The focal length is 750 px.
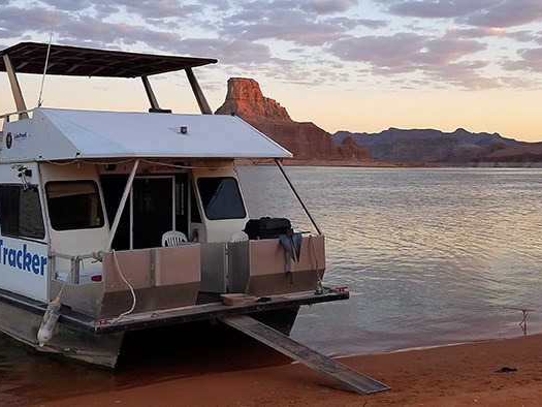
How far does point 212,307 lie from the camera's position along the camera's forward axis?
930 cm

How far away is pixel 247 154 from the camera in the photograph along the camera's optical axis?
32.5 feet

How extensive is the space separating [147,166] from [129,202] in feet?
1.86

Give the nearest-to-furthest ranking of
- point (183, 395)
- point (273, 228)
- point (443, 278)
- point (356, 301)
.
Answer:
1. point (183, 395)
2. point (273, 228)
3. point (356, 301)
4. point (443, 278)

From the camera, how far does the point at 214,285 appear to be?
10.0 m

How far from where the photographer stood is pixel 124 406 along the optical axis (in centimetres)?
830

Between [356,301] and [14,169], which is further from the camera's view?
[356,301]

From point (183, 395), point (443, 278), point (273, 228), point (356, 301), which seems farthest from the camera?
point (443, 278)

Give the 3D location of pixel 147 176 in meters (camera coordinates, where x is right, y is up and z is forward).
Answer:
(-1.76, 0.39, 10.60)

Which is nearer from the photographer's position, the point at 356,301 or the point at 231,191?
the point at 231,191

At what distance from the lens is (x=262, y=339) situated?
9.01m

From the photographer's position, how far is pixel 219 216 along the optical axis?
36.9ft

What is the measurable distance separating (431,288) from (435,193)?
5572 cm

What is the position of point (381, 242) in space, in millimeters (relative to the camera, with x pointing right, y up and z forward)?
(3907, -1382, 27421)

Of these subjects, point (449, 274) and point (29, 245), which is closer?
point (29, 245)

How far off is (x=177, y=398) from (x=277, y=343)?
1336 millimetres

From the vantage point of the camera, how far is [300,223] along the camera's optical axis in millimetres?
36569

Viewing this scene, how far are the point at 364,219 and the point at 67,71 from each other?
88.0 feet

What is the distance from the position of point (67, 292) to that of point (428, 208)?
4251cm

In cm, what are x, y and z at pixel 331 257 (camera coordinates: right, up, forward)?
(182, -164, 2305)

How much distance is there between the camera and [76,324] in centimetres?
865

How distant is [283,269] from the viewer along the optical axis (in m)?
10.0

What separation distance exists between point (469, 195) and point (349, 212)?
28262 mm
